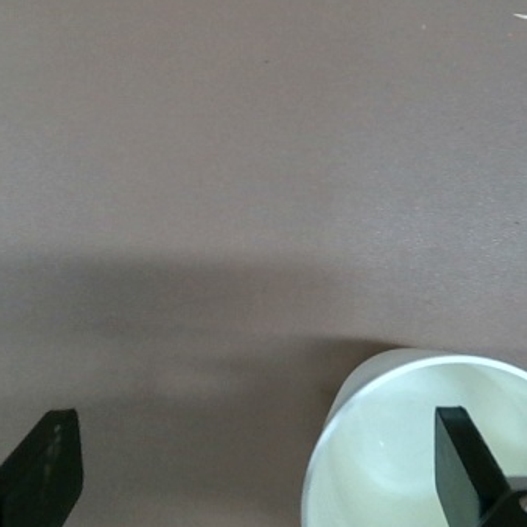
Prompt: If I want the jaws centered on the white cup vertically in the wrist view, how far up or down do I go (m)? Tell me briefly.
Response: Nudge it 0.053 metres down.

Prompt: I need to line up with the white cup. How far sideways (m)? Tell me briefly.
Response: Just about 0.038 metres right.

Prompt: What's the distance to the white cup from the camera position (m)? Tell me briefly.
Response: Looks like 0.204 metres.

